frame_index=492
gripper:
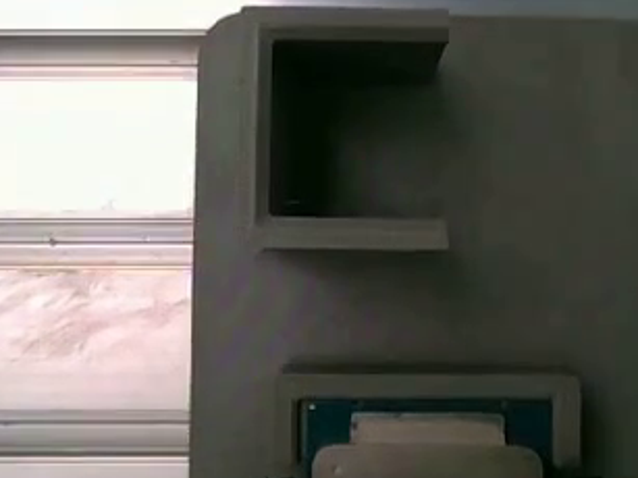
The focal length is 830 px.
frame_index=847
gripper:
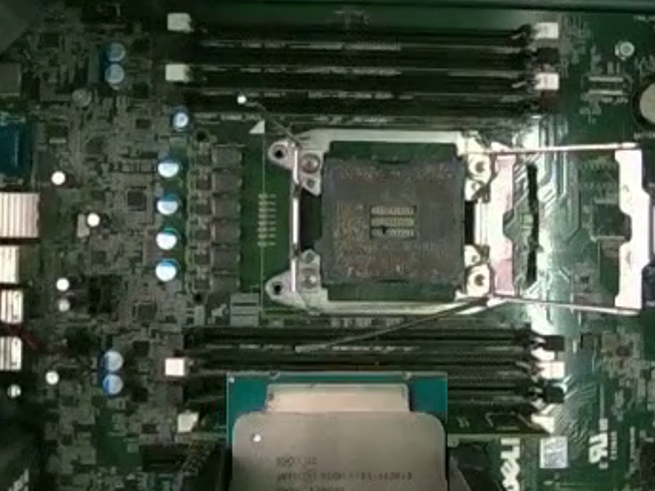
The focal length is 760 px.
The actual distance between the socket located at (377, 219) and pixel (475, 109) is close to 61 millimeters.
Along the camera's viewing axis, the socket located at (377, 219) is 314 millimeters out.
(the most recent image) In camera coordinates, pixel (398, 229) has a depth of 315 millimeters.
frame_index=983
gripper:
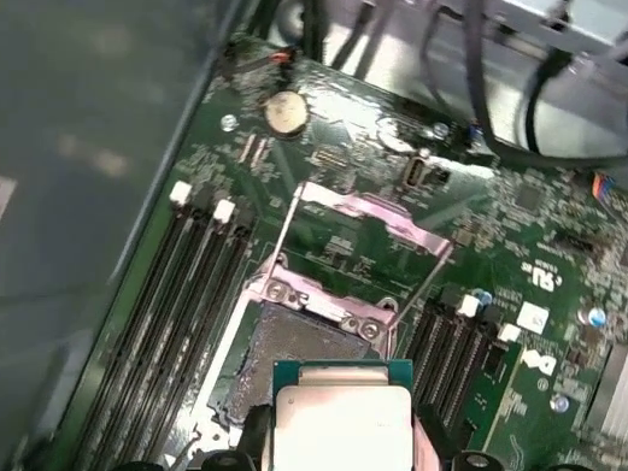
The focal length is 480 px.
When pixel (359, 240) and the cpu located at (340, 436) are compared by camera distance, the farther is pixel (359, 240).
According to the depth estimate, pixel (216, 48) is 221 millimeters from the camera.
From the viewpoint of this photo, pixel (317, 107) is 229 millimeters away.
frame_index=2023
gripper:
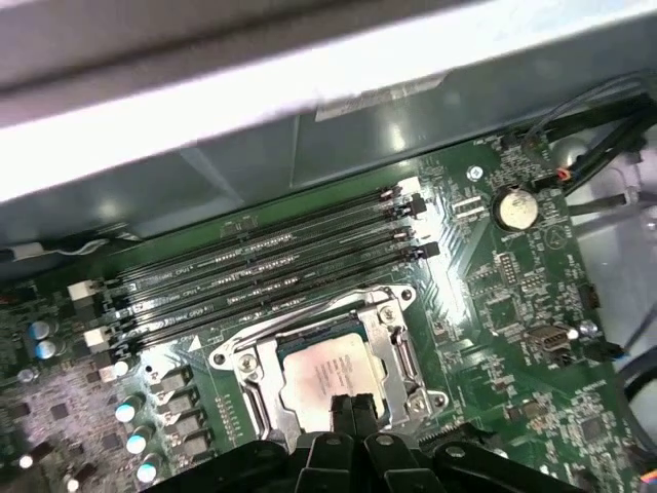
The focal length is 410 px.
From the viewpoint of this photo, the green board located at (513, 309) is 209 millimeters away.
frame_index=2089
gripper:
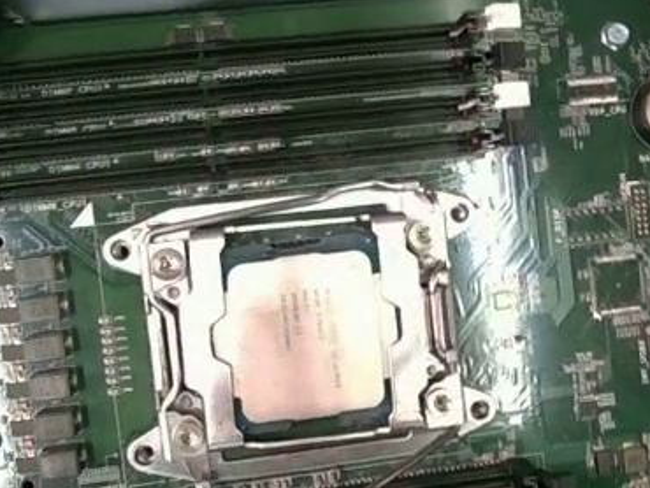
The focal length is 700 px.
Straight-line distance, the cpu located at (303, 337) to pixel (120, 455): 60 millimeters.
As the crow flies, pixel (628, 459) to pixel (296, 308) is 109 millimeters.
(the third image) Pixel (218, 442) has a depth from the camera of 217 millimeters.
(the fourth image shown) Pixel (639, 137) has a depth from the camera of 222 millimeters.
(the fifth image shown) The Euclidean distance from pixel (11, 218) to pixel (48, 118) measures 29 millimeters.
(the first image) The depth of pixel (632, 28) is 163 millimeters.
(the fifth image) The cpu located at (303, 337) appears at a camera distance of 187 millimeters.
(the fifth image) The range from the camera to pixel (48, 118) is 184 millimeters.
